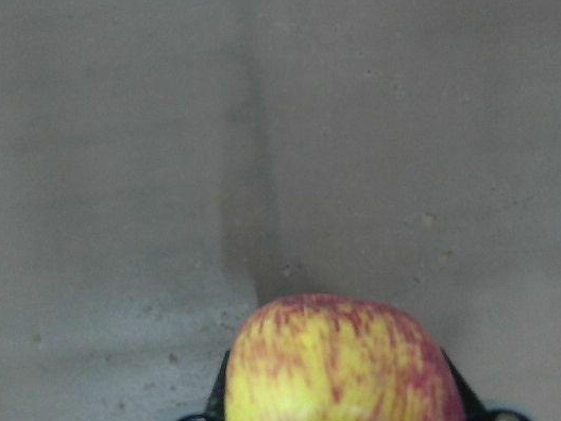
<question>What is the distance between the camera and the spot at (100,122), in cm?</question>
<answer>16.1 centimeters.</answer>
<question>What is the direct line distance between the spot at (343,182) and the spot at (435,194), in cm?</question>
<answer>I'd say 3.0 centimeters.</answer>
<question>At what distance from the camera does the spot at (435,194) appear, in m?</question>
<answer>0.161 meters from the camera.</answer>
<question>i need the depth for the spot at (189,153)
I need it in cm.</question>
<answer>The camera is 16.2 centimeters from the spot at (189,153).</answer>
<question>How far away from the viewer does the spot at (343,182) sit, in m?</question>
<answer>Roughly 0.162 meters from the viewpoint.</answer>
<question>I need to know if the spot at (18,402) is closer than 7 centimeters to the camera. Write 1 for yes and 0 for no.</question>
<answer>0</answer>
